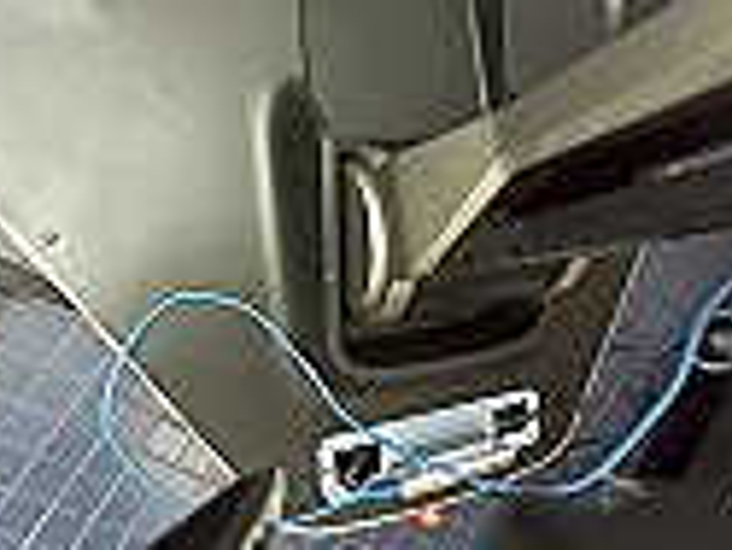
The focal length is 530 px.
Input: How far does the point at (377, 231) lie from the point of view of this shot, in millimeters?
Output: About 331 millimeters
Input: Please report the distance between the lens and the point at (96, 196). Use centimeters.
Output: About 33.7 centimeters
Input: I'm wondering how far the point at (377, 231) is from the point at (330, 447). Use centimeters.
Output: About 18.9 centimeters
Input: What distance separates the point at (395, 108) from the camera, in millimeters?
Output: About 463 millimeters
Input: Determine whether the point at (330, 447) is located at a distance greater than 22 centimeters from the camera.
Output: Yes
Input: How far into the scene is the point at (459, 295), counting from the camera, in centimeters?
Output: About 36.7 centimeters
